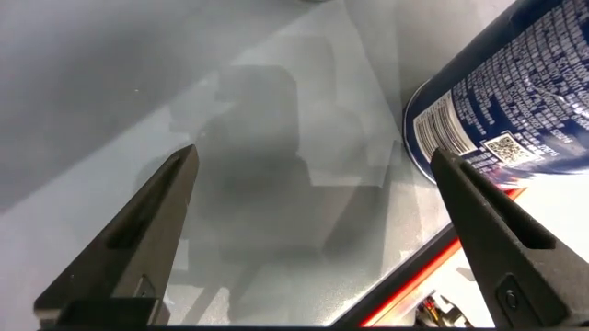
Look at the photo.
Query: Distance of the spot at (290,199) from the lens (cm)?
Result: 15.4 centimeters.
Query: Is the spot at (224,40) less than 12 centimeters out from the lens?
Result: No.
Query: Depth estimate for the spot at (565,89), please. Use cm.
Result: 8.2 centimeters.
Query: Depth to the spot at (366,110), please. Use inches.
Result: 6.4 inches.
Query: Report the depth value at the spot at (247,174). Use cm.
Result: 15.6 centimeters.
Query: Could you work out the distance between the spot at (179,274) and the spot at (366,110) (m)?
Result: 0.127 meters.
